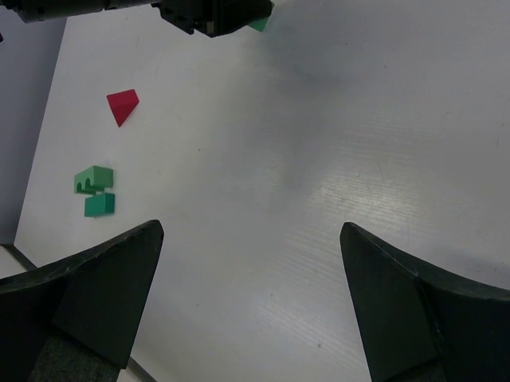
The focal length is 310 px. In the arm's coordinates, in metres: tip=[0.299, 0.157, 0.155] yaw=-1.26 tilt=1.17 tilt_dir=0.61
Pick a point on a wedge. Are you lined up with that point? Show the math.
Wedge: pixel (123, 106)
Where the gripper would land if lowered vertically: (352, 239)
Error right in the picture ≈ -0.322 m
Error up in the picture ≈ 0.199 m
Picture right, in the arm's axes = (cos(yaw), sin(yaw)) = (cos(-1.26), sin(-1.26)) = (0.306, -0.952)
Picture up, in the arm's axes = (-sin(yaw), cos(yaw)) = (0.952, 0.306)
Move = error right * picture right + error up * picture up = -0.322 * (0.306, -0.952) + 0.199 * (0.952, 0.306) = (0.091, 0.367) m
New position = tip + move = (0.299, 0.157) + (0.091, 0.367) = (0.390, 0.524) m
Length of the move = sqrt(0.091^2 + 0.367^2) = 0.378 m
Lined up (within 0.02 m)? 0.378 >= 0.02, so no
